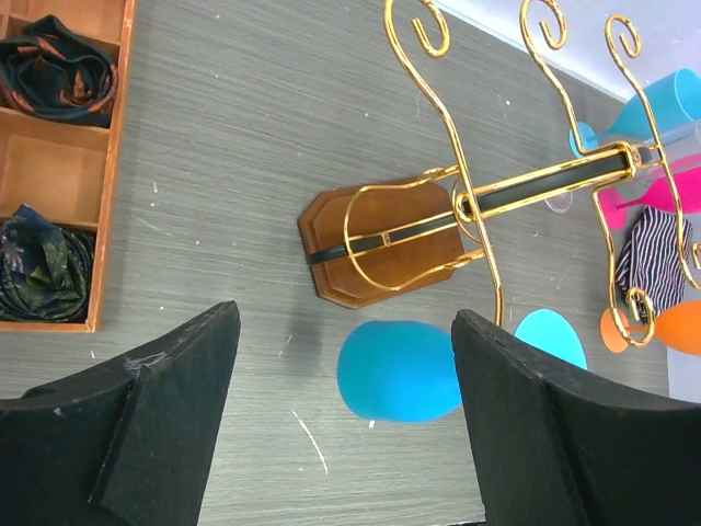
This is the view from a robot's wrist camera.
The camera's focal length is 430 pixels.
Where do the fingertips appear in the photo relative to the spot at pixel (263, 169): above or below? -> below
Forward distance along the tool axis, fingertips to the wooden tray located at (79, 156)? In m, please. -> 0.244 m
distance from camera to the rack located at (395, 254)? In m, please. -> 0.516 m
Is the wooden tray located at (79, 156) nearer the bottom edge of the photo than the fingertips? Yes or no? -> no
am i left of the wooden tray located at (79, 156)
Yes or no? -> no
